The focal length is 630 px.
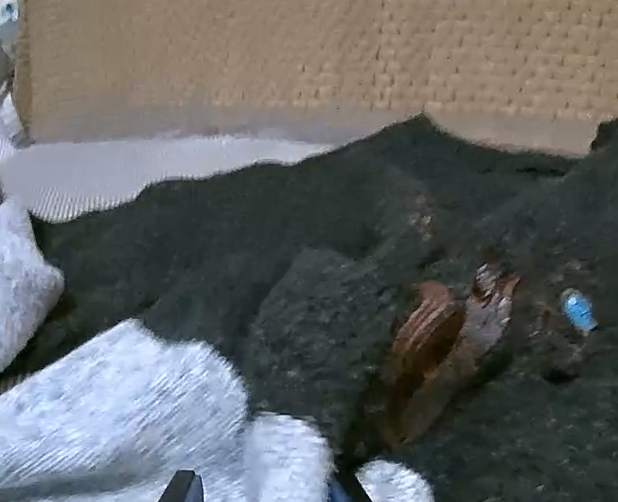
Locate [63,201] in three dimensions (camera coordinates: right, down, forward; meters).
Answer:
(-0.240, -0.053, 0.599)

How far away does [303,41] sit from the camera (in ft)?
2.02

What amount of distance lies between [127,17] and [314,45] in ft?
0.81

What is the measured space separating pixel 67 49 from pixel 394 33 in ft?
1.43

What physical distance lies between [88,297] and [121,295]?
0.02 m

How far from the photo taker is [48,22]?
765mm

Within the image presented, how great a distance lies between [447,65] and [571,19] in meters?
0.12

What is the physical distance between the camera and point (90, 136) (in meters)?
0.79

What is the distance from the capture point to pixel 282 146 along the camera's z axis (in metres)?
0.62

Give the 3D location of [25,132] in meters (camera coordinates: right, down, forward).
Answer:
(-0.390, -0.176, 0.823)

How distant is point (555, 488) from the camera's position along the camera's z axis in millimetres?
200

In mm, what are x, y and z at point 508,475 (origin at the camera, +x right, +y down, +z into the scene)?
(72, 77, 209)

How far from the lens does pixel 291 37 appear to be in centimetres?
62.1

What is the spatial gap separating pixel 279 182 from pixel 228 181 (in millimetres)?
42

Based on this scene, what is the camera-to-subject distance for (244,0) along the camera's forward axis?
632 millimetres

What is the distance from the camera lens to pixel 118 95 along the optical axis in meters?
0.75

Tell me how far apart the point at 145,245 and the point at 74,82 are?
18.33 inches

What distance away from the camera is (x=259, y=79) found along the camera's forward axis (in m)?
0.65
